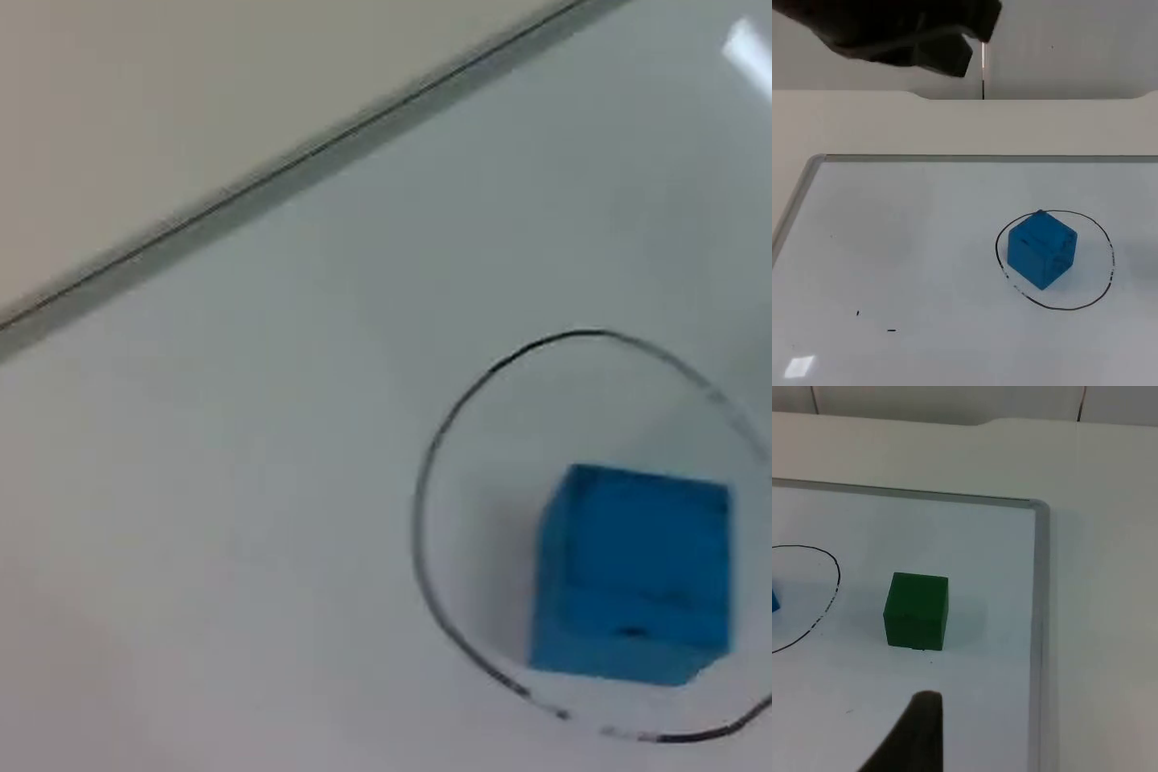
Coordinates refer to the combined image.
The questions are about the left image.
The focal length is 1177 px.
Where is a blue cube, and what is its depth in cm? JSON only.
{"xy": [634, 601], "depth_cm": 32.7}
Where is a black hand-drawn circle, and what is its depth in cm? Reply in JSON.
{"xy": [501, 447], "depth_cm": 39.9}
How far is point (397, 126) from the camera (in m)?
0.45
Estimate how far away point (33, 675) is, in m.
0.34
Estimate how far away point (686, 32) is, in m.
0.49
